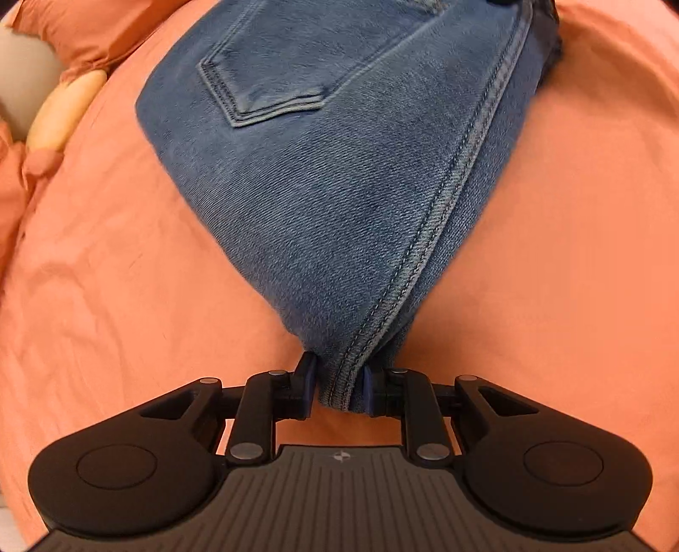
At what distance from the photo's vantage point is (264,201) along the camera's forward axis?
131 mm

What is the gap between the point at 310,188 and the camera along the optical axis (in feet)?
0.403

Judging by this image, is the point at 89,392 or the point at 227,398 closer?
the point at 227,398

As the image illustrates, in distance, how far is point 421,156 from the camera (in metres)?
0.114

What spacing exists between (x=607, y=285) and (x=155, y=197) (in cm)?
31.4

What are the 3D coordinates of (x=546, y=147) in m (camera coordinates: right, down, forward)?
(0.118, -0.078, 0.139)

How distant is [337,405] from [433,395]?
0.055 metres

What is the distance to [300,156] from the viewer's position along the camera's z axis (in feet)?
0.413

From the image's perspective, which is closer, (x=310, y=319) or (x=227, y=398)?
(x=227, y=398)

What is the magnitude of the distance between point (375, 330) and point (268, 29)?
18.9 centimetres

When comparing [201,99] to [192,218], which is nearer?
[201,99]

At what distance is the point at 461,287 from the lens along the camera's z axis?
0.141 meters

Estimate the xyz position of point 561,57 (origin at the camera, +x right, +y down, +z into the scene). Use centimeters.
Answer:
(16.8, -17.3, 14.6)

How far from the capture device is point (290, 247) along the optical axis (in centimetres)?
12.7

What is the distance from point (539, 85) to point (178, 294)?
0.921 ft

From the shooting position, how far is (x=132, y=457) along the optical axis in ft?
0.160

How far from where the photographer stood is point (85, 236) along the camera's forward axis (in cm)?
25.0

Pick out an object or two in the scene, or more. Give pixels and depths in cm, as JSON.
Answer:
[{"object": "orange bedsheet", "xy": [127, 276], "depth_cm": 21.2}]
